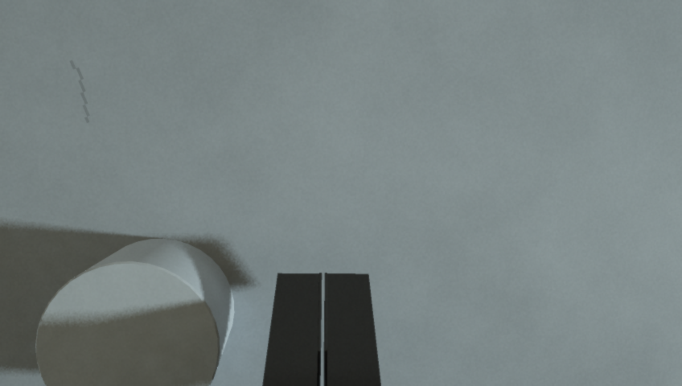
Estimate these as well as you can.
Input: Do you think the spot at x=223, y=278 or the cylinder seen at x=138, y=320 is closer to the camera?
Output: The cylinder seen at x=138, y=320
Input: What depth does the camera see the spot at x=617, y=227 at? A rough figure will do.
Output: 139 mm
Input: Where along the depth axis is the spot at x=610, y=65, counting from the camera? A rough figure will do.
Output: 134 mm
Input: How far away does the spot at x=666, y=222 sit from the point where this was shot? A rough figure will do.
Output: 140 mm
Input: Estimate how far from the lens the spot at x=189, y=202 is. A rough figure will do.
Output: 127 mm
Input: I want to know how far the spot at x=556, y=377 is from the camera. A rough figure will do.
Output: 142 mm
